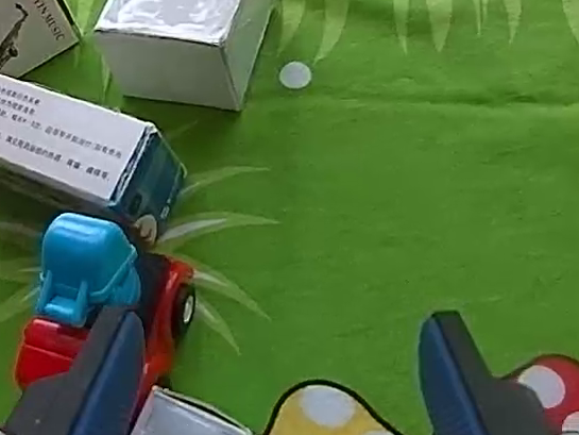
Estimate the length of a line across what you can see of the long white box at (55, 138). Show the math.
Actual size ≈ 2.6 cm
Opposite edges: (36, 190), (72, 97)
Apparent size = √((72 − 36)² + (190 − 97)²) = 100 px
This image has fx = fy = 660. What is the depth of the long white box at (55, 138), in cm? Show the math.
Distance = focal length × actual size ÷ apparent size = 660 × 2.6 ÷ 100 = 17.2 cm
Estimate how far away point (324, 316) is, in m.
0.167
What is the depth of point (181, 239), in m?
0.182
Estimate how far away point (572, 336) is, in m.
0.158
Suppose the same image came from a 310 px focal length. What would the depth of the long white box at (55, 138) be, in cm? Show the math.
Distance = focal length × actual size ÷ apparent size = 310 × 2.6 ÷ 100 = 8.1 cm
